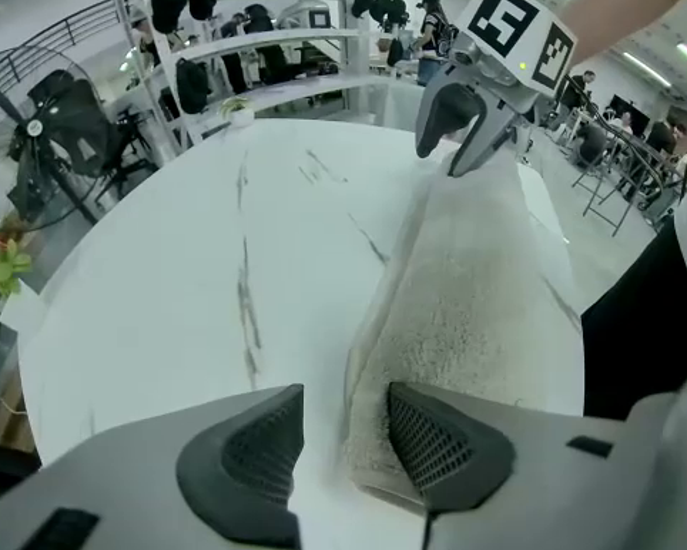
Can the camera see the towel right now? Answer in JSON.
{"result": true}
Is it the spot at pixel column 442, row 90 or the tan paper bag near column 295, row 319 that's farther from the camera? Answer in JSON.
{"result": null}
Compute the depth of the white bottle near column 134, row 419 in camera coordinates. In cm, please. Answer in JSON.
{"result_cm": null}
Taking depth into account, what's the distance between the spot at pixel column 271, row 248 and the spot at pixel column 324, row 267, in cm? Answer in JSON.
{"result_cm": 5.7}
